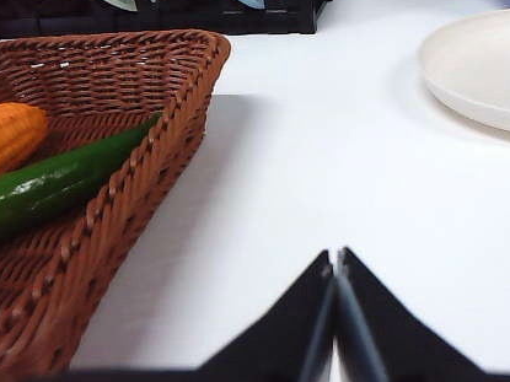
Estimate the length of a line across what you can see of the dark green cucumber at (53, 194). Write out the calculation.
Physical size ~ 3.1 cm
Edge pixels: (40, 161), (61, 214)
Size in the image = sqrt((61 - 40)**2 + (214 - 161)**2) = 57 px
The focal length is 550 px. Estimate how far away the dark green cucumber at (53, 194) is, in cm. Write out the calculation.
Distance = focal length * physical size / size in the image = 550 * 3.1 / 57 = 29.9 cm
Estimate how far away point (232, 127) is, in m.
0.419
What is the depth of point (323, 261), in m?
0.127
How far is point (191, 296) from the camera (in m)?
0.275
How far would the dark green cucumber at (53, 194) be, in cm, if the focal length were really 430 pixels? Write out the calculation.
Distance = focal length * physical size / size in the image = 430 * 3.1 / 57 = 23.4 cm
